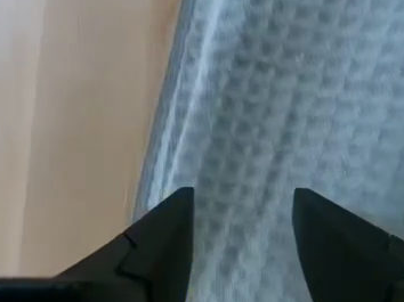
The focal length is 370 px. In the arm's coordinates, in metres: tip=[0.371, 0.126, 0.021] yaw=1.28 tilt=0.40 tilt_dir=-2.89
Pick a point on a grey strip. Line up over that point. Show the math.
Grey strip: at (243, 231)
Where the gripper would land: (257, 196)
Gap right in the picture ≈ -0.005 m
Gap up in the picture ≈ -0.013 m
Picture right, in the arm's axes = (cos(yaw), sin(yaw)) = (cos(1.28), sin(1.28)) = (0.287, 0.958)
Picture up, in the arm's axes = (-sin(yaw), cos(yaw)) = (-0.958, 0.287)
Move = gap right · picture right + gap up · picture up = -0.005 · (0.287, 0.958) + (-0.013) · (-0.958, 0.287) = (0.011, -0.009) m
Target = tip + move = (0.371, 0.126) + (0.011, -0.009) = (0.382, 0.117) m
Distance to move = √(0.011² + (-0.009)²) = 0.014 m
Lined up before the move (within 0.02 m)? 0.014 < 0.02, so yes
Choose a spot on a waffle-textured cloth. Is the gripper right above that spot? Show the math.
Waffle-textured cloth: at (304, 94)
Where the gripper would land: (257, 196)
Gap right in the picture ≈ 0.016 m
Gap up in the picture ≈ 0.035 m
Picture right, in the arm's axes = (cos(yaw), sin(yaw)) = (cos(1.28), sin(1.28)) = (0.287, 0.958)
Picture up, in the arm's axes = (-sin(yaw), cos(yaw)) = (-0.958, 0.287)
Move = gap right · picture right + gap up · picture up = 0.016 · (0.287, 0.958) + 0.035 · (-0.958, 0.287) = (-0.029, 0.025) m
Target = tip + move = (0.371, 0.126) + (-0.029, 0.025) = (0.342, 0.151) m
Distance to move = √((-0.029)² + 0.025²) = 0.038 m
Lined up (within 0.02 m)? 0.038 ≥ 0.02, so no
